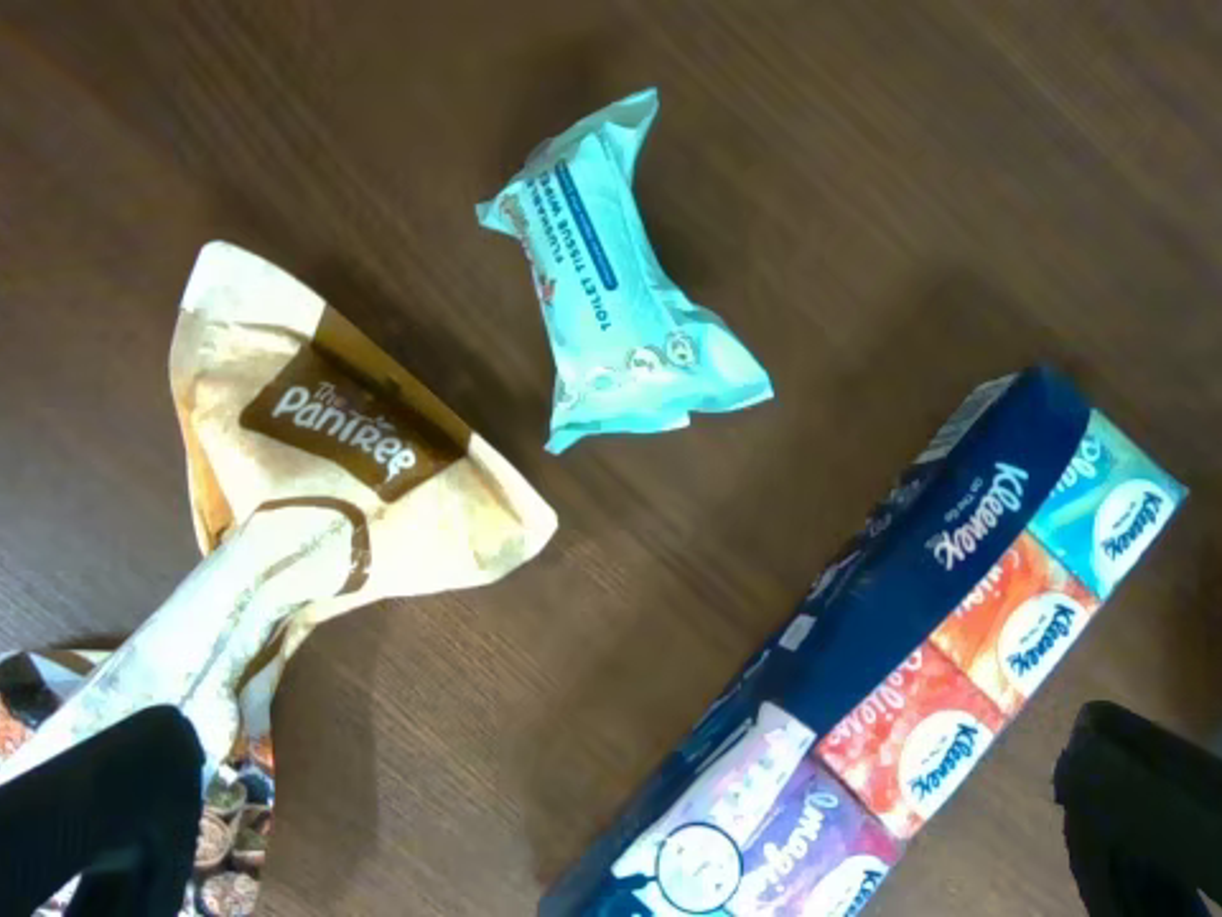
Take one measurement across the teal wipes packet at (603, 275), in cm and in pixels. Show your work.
True size ≈ 11.0 cm
Opposite edges: (550, 140), (664, 430)
Size in the image = √((664 - 550)² + (430 - 140)²) = 312 px
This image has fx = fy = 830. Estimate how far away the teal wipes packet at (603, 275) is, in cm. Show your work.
Distance = focal length · true size / size in the image = 830 · 11.0 / 312 = 29.3 cm
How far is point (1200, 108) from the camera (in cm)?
38.1
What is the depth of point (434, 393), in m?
0.319
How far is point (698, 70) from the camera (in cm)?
34.8
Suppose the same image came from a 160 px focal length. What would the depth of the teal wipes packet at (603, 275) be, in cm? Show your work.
Distance = focal length · true size / size in the image = 160 · 11.0 / 312 = 5.6 cm
